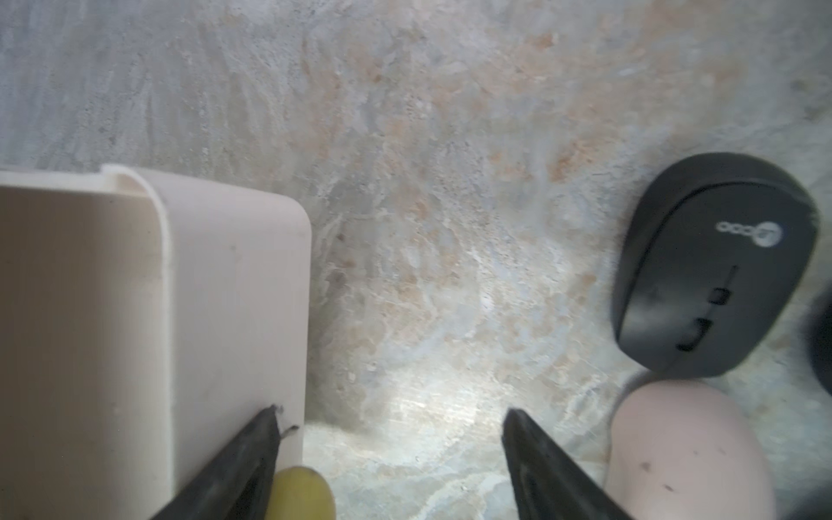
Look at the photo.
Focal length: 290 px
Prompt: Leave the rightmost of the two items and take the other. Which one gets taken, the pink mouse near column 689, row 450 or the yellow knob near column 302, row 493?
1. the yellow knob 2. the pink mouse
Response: 1

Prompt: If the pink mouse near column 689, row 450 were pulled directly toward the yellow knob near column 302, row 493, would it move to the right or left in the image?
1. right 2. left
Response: 2

